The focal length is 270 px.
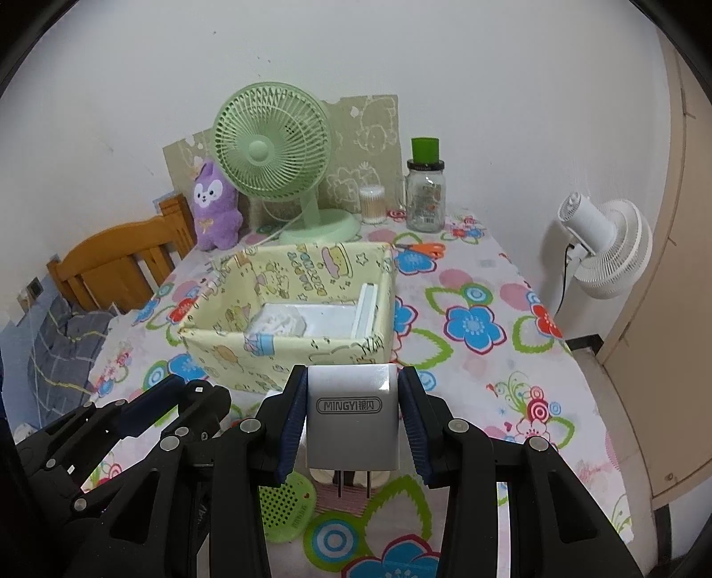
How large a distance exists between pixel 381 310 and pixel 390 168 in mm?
483

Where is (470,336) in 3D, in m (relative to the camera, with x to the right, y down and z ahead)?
(0.139, 0.038, 0.306)

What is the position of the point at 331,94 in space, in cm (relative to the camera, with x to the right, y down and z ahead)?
(-4.9, -45.1, 46.0)

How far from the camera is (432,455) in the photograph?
0.220 ft

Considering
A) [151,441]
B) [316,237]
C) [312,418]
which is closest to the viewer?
[312,418]

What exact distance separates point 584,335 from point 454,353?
1.226 metres

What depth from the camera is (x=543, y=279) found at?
755 millimetres

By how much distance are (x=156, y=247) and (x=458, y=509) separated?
88.1 cm

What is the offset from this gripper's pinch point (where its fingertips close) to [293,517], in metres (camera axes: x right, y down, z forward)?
(-0.050, 0.135, 0.039)

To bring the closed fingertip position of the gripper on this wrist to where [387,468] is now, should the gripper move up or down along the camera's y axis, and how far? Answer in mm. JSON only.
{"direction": "down", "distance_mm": 30}

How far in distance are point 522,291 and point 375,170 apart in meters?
0.417

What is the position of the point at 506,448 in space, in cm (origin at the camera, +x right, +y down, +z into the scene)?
(4.8, 4.5, 6.8)

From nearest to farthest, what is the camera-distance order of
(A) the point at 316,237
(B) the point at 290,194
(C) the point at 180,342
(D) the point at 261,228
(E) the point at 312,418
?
(E) the point at 312,418 → (C) the point at 180,342 → (B) the point at 290,194 → (A) the point at 316,237 → (D) the point at 261,228

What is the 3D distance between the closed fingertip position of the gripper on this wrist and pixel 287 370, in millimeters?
113

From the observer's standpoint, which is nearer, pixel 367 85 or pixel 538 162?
pixel 367 85

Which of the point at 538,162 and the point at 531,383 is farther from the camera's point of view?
the point at 538,162

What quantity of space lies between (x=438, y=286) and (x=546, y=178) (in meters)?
0.530

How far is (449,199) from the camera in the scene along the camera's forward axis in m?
0.614

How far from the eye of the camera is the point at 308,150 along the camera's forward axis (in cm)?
35.8

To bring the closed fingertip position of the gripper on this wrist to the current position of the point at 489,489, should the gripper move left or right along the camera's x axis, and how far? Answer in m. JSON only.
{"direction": "right", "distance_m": 0.032}

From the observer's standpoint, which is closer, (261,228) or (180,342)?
(180,342)

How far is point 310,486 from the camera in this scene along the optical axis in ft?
0.625

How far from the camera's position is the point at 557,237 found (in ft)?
2.148

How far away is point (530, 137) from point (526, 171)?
0.095 metres

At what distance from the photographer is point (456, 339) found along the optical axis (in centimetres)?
30.5

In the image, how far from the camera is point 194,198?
53.3 centimetres

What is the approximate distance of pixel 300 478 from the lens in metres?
0.196
